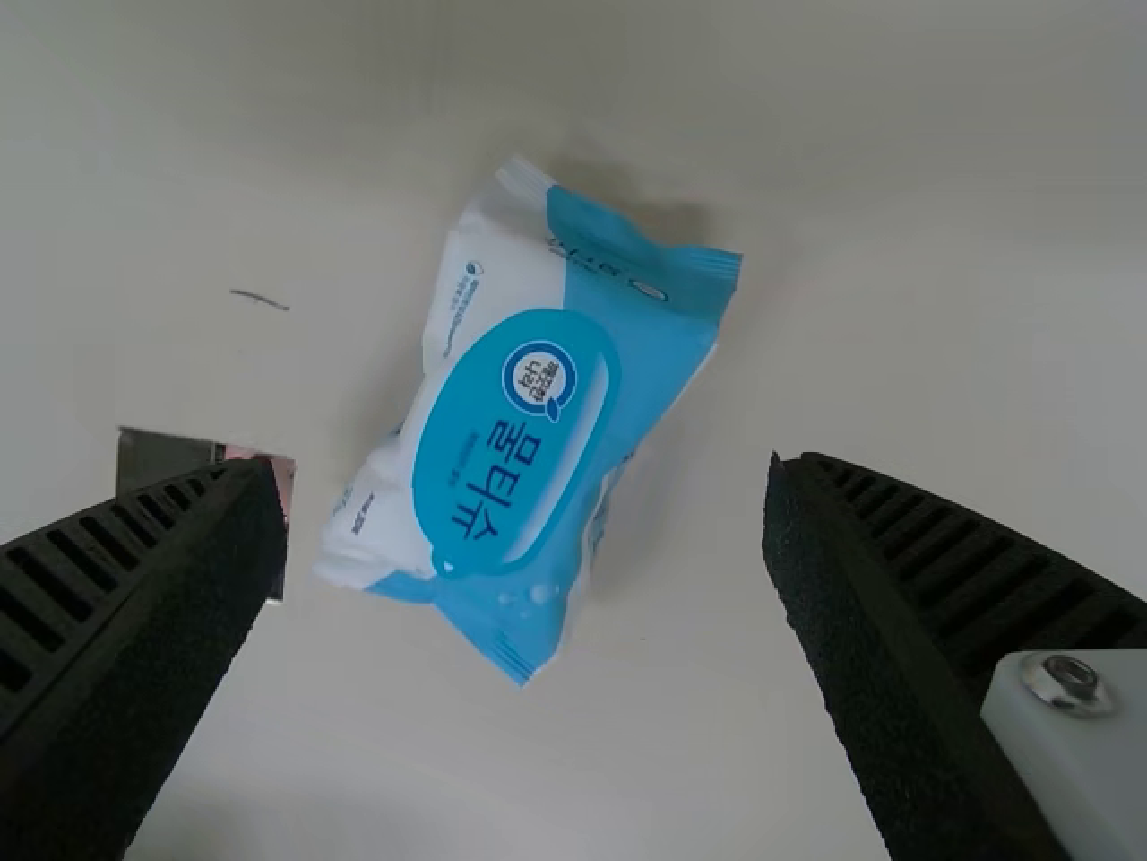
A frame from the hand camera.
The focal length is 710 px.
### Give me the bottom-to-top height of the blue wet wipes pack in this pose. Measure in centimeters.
6

